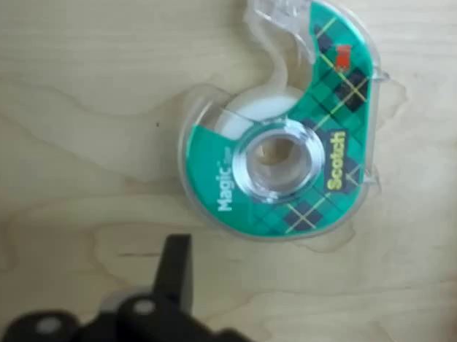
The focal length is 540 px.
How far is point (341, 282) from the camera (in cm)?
25.6
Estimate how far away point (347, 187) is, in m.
0.217
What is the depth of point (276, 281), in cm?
25.4
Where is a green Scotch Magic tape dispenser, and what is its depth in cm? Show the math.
Position in the image: (277, 140)
Edges: (189, 96), (374, 131)
Size in the image = √((374 − 189)² + (131 − 96)²) = 188 px
True size ≈ 7.4 cm
Depth = focal length × true size ÷ size in the image = 540 × 7.4 ÷ 188 = 21.3 cm
